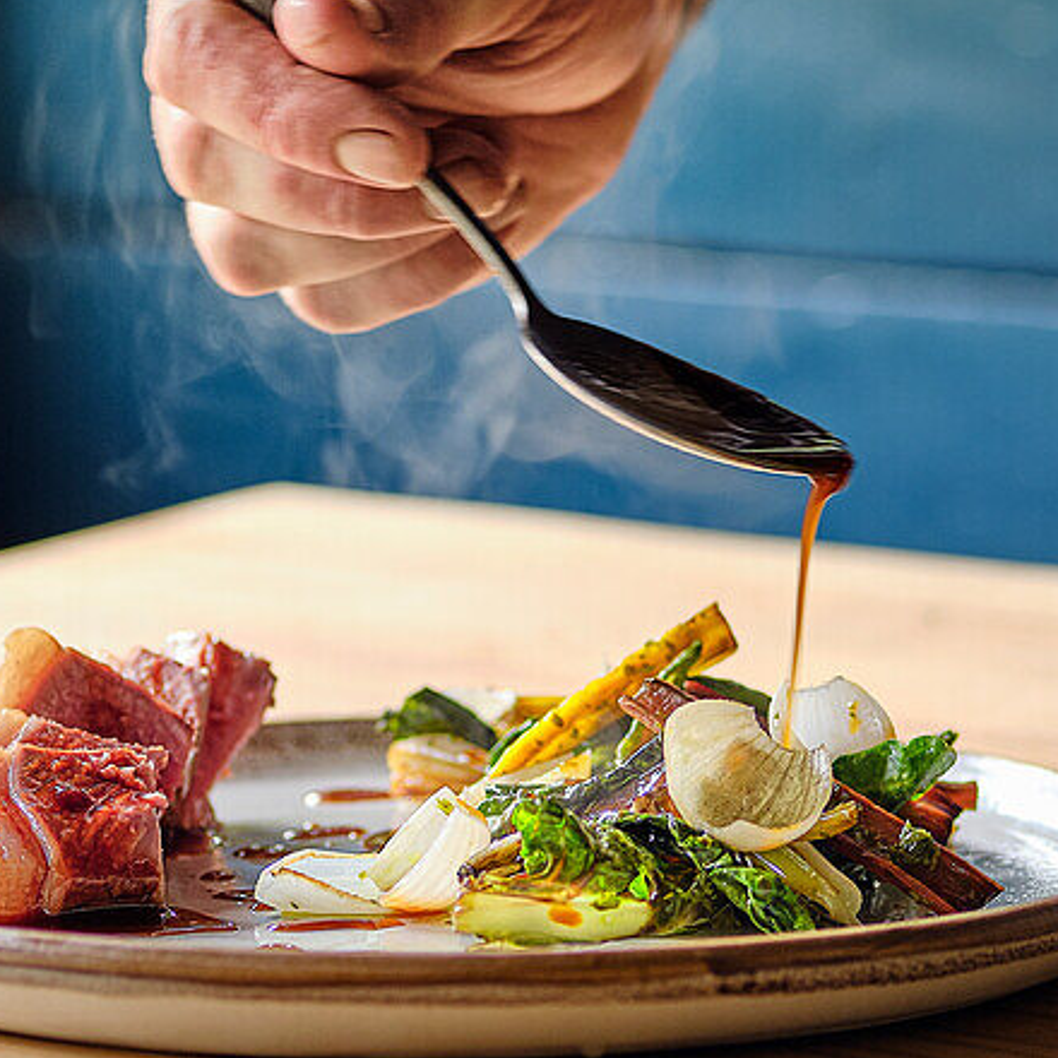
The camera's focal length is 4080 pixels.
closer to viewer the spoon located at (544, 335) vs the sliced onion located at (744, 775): The sliced onion.
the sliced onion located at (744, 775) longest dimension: 3cm.
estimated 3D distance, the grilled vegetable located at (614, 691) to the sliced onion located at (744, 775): 7cm.
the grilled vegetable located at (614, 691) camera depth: 79cm.
